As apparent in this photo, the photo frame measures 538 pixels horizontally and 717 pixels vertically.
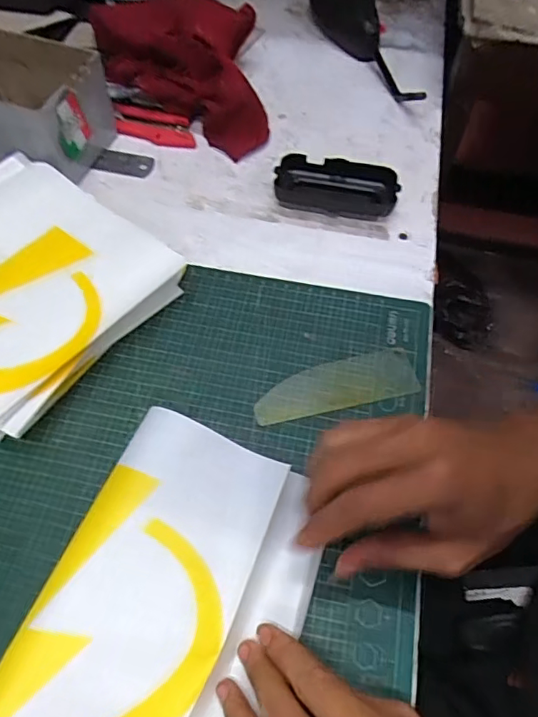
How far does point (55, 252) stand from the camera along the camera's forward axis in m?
0.434

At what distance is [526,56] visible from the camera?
52.8 cm

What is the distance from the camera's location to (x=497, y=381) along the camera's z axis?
4.104 ft

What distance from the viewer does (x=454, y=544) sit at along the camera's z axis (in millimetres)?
279

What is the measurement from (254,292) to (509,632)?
1.096 feet

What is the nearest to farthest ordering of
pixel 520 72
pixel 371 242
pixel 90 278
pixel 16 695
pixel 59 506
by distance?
pixel 16 695 < pixel 59 506 < pixel 90 278 < pixel 371 242 < pixel 520 72

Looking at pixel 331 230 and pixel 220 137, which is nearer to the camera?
pixel 331 230

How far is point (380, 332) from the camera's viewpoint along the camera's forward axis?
42.9cm

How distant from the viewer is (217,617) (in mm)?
281

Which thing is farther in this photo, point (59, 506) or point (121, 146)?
point (121, 146)

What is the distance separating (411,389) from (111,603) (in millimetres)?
250

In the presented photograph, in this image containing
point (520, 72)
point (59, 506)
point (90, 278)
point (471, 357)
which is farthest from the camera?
point (471, 357)

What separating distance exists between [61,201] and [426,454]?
0.365 metres

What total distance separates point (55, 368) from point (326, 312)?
212 mm

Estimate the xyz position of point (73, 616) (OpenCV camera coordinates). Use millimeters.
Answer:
(-98, 129, 266)

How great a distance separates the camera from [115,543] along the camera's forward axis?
0.283 metres

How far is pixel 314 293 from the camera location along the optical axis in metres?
0.448

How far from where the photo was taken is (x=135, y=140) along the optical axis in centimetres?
56.4

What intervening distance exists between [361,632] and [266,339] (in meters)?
0.217

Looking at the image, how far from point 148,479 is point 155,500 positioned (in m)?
0.012

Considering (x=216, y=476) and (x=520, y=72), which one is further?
(x=520, y=72)

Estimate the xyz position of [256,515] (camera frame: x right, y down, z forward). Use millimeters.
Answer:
(-7, 89, 302)

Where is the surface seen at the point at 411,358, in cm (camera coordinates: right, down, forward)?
(11.0, 0.0, 41.3)
